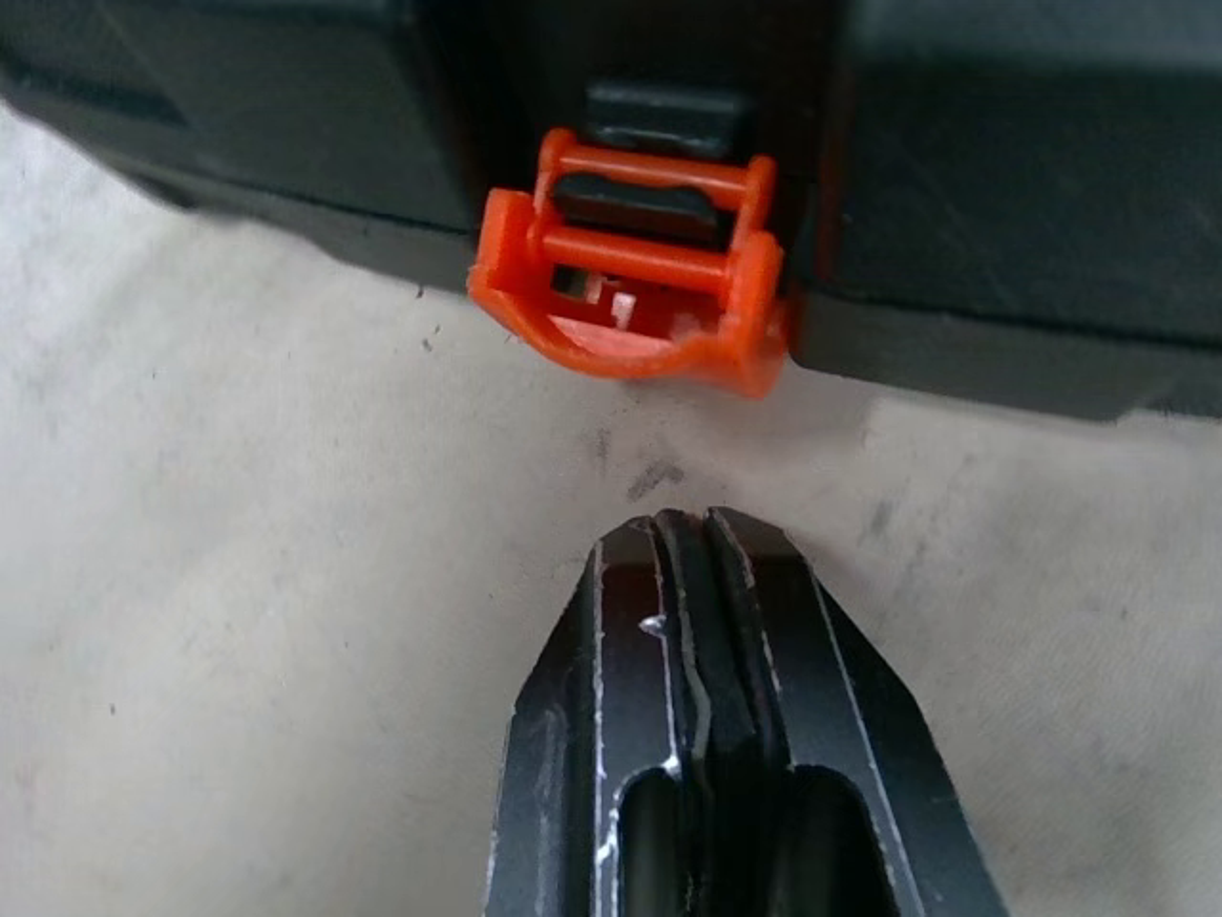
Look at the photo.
How far from the camera would you say the orange latch is?
Answer: 79 millimeters
From this photo, how wide is the orange latch?
Answer: 29 millimeters
